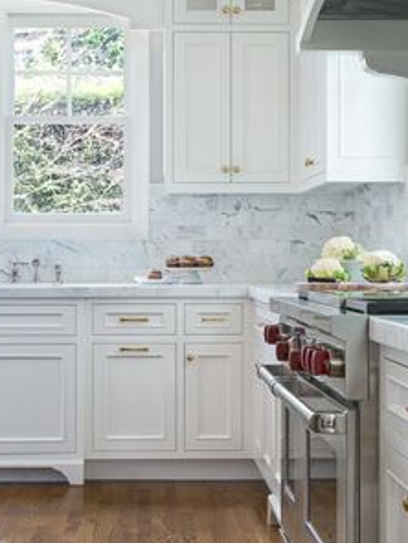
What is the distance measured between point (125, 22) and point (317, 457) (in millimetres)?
3294

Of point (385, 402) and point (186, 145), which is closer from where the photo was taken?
point (385, 402)

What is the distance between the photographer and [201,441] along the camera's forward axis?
15.9ft

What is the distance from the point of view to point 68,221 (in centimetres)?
551

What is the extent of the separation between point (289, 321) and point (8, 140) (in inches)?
111

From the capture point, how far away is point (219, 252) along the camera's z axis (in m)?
5.49

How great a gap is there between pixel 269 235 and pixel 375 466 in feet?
10.6

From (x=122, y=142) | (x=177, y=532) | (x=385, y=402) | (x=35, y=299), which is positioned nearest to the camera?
(x=385, y=402)

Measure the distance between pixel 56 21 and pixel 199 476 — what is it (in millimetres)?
2538

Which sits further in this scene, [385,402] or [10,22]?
[10,22]

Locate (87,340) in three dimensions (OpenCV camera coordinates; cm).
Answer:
(-55, 32, 479)

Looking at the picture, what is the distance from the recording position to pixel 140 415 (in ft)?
15.9

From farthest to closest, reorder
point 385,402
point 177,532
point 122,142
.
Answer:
1. point 122,142
2. point 177,532
3. point 385,402

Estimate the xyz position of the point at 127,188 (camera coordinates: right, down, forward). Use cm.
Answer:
(-42, -46, 557)

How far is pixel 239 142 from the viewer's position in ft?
17.0

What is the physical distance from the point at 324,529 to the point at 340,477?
260 millimetres

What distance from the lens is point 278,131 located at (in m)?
5.21

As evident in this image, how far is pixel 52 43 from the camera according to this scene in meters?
5.57

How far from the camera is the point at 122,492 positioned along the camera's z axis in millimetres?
4670

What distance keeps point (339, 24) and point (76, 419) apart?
241cm

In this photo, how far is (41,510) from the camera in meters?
4.31

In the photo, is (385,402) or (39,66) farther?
(39,66)

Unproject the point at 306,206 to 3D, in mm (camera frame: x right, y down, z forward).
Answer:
(540, -348, 5486)
